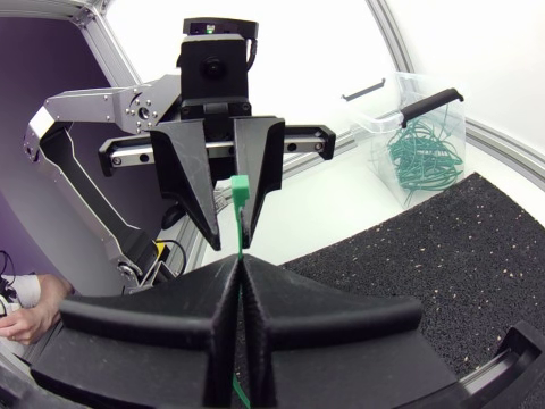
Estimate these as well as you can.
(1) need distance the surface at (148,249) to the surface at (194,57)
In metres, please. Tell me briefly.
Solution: Between the surface at (148,249) and the surface at (194,57), the distance is 0.352 metres.
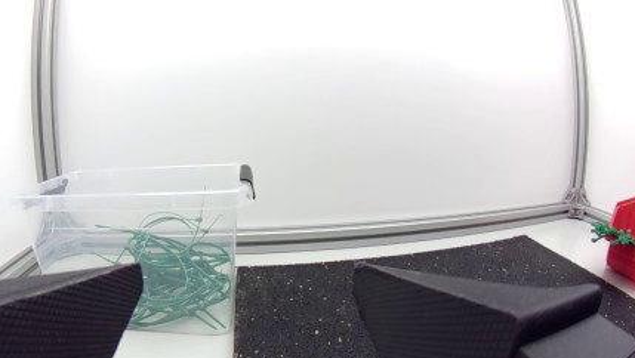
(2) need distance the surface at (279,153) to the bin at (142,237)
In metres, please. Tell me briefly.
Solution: Between the surface at (279,153) and the bin at (142,237), the distance is 0.349 metres.
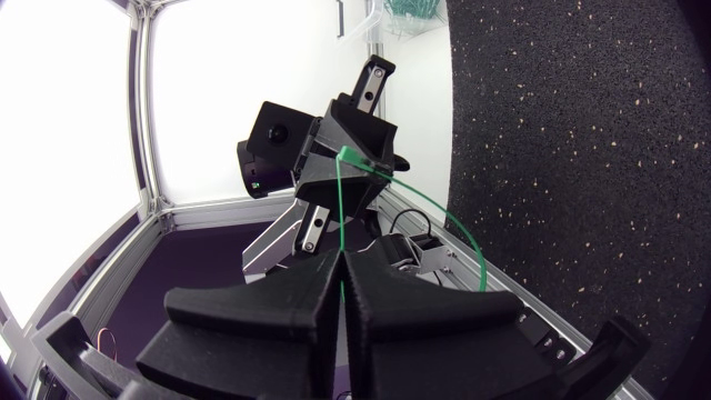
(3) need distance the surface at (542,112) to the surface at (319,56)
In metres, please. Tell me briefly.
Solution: Between the surface at (542,112) and the surface at (319,56), the distance is 0.647 metres.
